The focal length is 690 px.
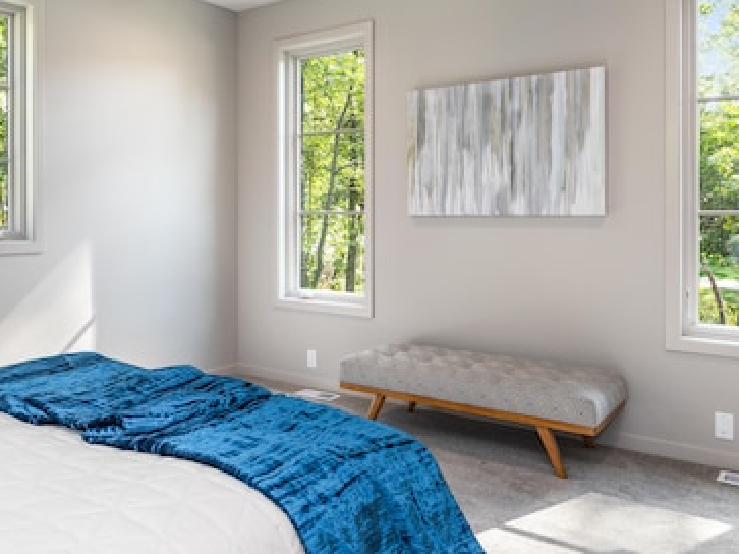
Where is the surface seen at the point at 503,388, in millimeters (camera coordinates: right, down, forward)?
(603, 502, 3317)

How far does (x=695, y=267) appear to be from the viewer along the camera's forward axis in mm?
3545

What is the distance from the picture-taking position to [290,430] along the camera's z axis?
5.77 feet

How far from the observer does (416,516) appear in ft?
5.33

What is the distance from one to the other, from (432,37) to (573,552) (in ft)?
9.26

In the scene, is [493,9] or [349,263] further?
[349,263]

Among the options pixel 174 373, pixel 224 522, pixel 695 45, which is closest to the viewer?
pixel 224 522

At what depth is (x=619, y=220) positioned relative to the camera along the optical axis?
3602 mm

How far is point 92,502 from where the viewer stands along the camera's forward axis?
1.31m

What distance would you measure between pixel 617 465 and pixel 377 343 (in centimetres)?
154

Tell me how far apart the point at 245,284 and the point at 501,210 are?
2.01 meters

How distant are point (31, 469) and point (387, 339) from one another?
9.95ft

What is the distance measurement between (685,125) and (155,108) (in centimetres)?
300

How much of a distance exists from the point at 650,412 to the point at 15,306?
3286mm

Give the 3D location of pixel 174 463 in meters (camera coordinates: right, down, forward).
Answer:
(-0.44, 0.41, 1.53)

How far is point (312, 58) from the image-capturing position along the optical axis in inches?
185

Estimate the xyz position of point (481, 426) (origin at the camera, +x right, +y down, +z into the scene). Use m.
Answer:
(0.60, 0.81, 3.96)

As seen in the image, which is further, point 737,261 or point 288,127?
point 288,127

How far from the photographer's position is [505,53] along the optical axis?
385 centimetres

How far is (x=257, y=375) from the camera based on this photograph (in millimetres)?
4919

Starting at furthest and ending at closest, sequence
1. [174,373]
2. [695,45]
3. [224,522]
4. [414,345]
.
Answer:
[414,345]
[695,45]
[174,373]
[224,522]

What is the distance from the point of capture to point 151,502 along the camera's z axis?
1311 mm

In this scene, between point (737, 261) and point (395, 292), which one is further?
point (395, 292)
